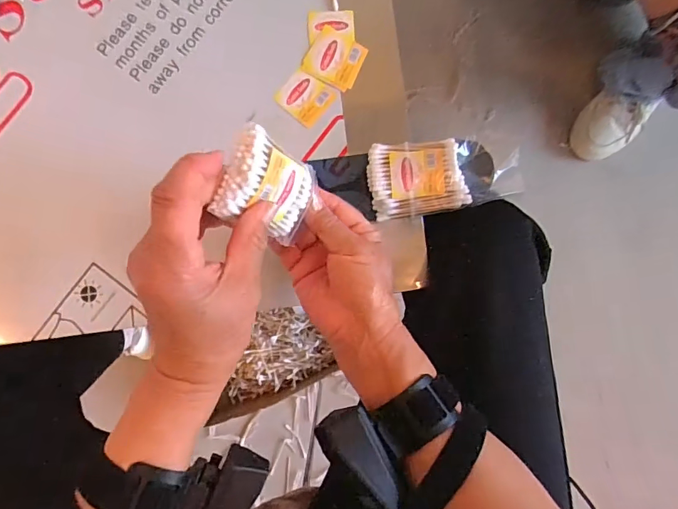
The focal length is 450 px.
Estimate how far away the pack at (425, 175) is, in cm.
38.4
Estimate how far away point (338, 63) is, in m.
0.399
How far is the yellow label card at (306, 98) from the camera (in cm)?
40.0
